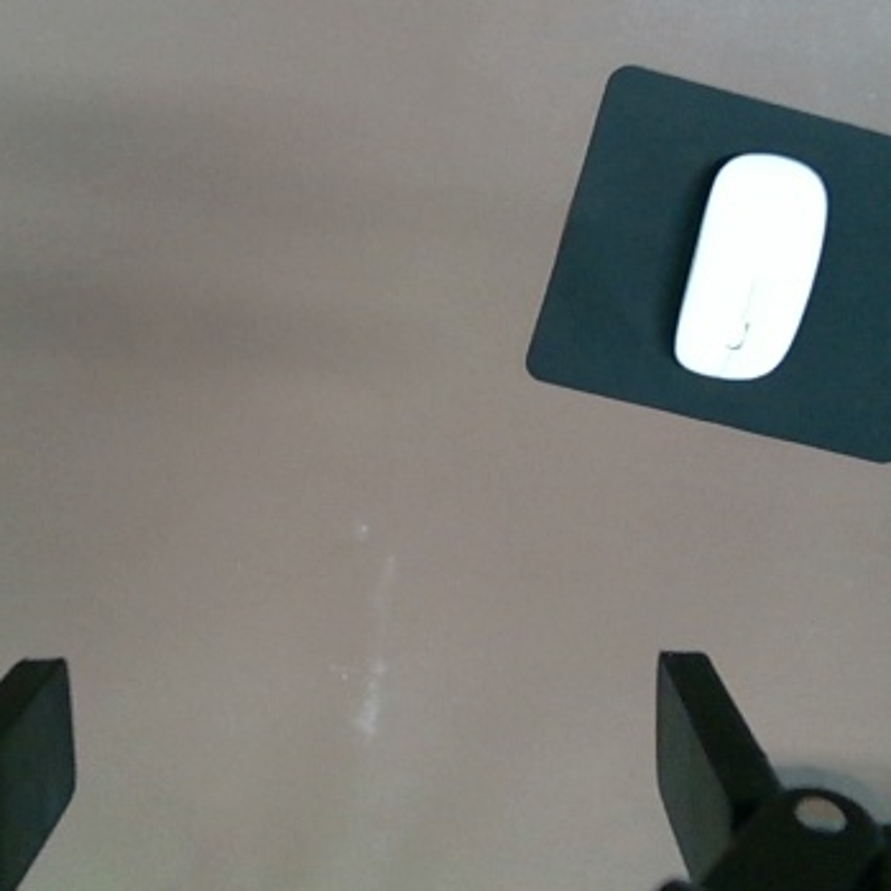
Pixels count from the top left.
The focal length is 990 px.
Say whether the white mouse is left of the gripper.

No

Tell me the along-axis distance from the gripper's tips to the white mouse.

Approx. 30.9 cm.

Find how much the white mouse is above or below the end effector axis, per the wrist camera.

Jog 6.5 cm up.

